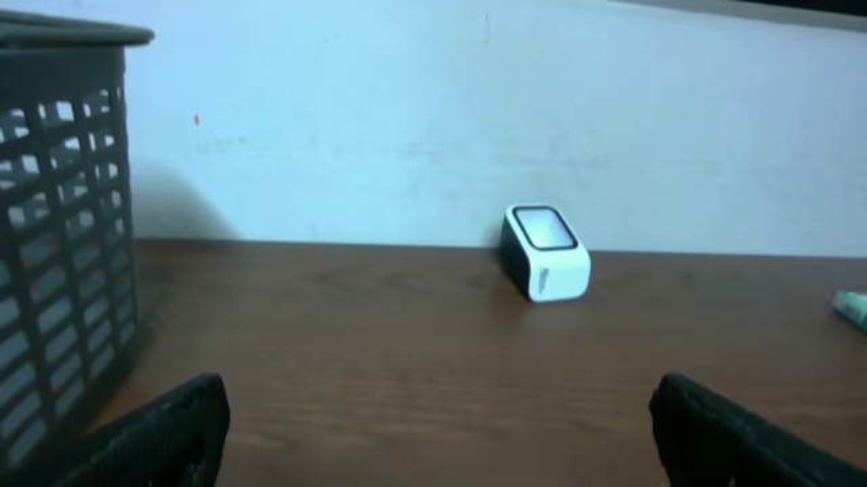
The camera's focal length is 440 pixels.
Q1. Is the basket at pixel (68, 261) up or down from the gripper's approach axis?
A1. The gripper should go down.

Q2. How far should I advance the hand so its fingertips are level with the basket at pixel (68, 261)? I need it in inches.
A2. 6.5 inches.

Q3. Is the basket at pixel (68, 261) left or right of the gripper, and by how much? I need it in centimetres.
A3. Around 22.8 centimetres to the left.

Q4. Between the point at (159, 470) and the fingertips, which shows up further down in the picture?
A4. The point at (159, 470) is further down in the picture.

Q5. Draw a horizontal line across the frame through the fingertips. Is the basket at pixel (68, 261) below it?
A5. No.

